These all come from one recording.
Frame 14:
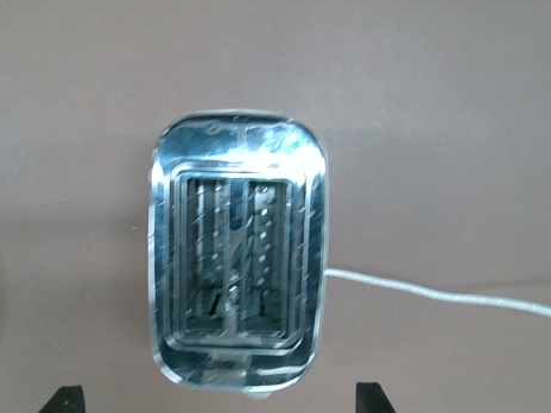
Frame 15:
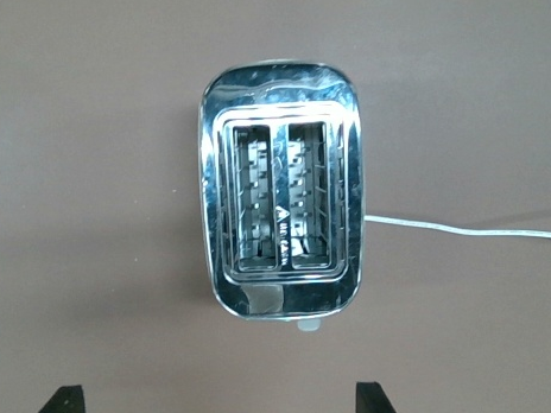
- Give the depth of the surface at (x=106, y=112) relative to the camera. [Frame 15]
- 60.5 centimetres
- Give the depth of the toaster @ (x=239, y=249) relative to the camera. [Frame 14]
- 40.0 centimetres
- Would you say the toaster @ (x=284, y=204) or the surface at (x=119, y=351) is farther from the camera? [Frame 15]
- the surface at (x=119, y=351)
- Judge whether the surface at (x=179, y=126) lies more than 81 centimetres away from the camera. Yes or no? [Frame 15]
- no
